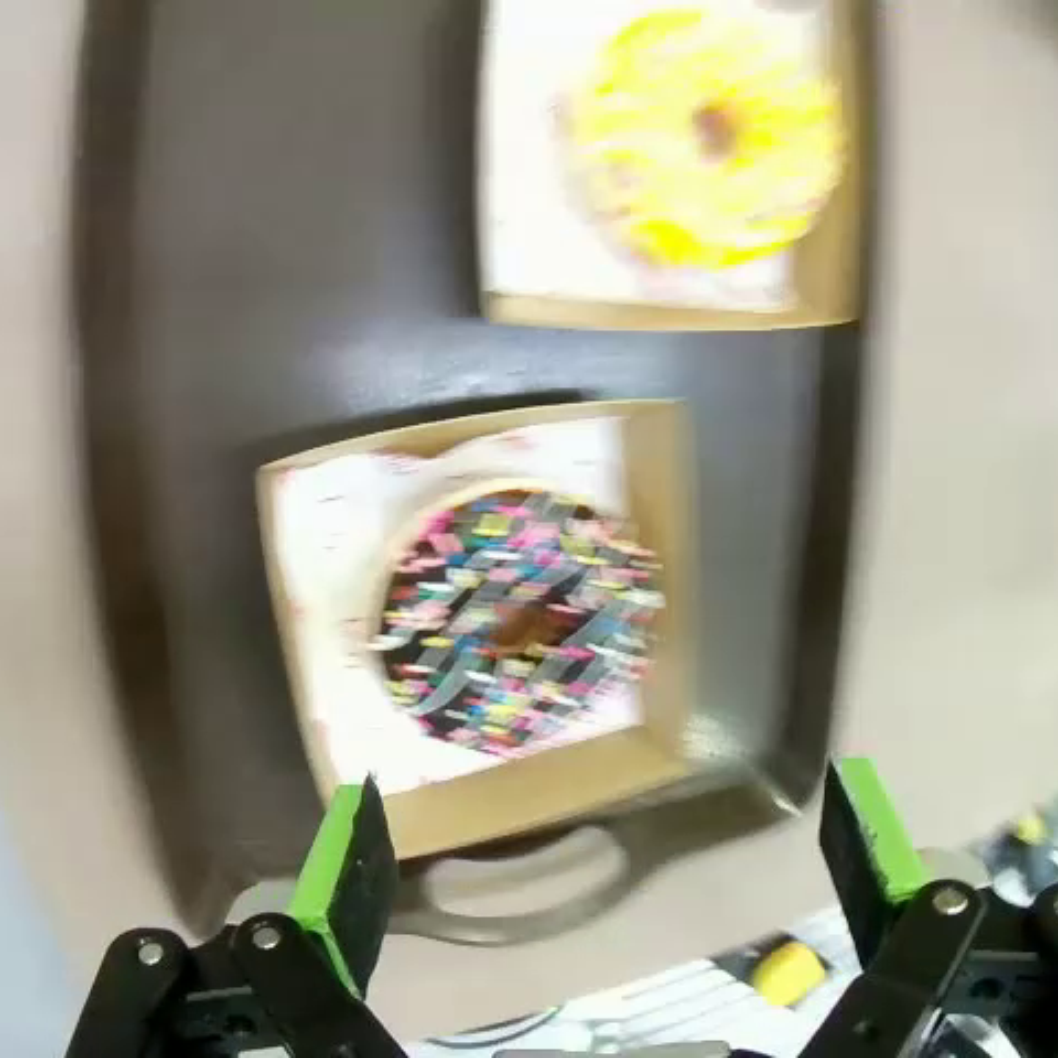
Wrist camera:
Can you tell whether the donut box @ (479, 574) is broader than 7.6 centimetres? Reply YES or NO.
YES.
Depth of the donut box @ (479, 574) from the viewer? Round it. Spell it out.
Twenty-four centimetres.
